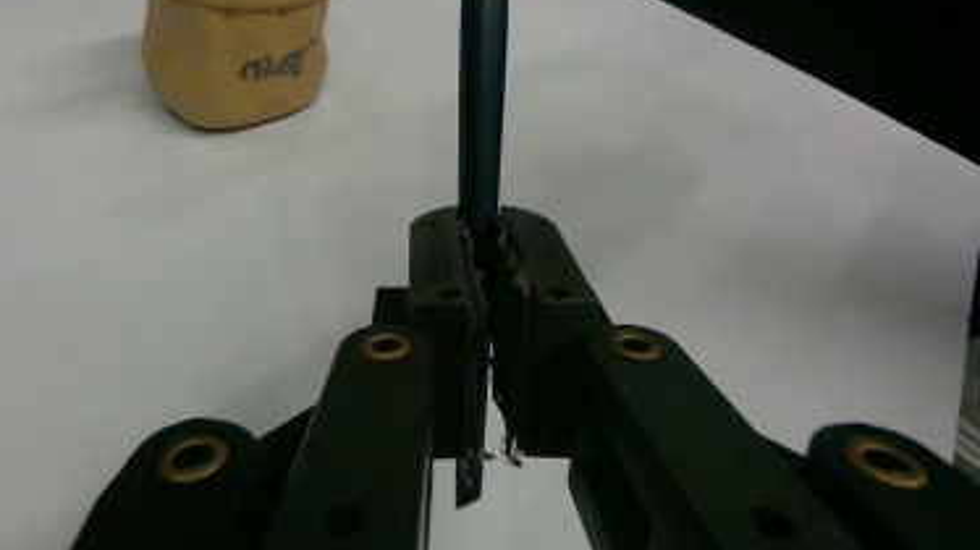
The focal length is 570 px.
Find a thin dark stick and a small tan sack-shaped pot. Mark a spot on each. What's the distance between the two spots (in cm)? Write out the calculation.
Thin dark stick: pixel (483, 22), depth ~ 8.5 cm
Small tan sack-shaped pot: pixel (234, 32), depth ~ 22.6 cm
Difference in the image plane ~ 9.8 cm
Depth difference = 22.6 - 8.5 = 14.1 cm
Straight-line distance = sqrt(difference in the image plane**2 + depth difference**2) = sqrt(9.8**2 + 14.1**2) = 17.2 cm
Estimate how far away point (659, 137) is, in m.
0.341
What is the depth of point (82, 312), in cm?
18.3
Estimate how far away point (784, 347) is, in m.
0.242
